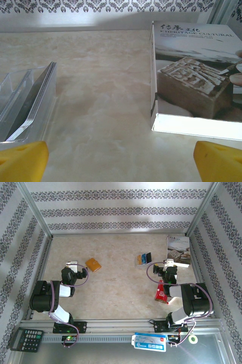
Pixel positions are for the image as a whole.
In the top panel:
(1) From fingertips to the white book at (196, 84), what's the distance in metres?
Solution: 0.157
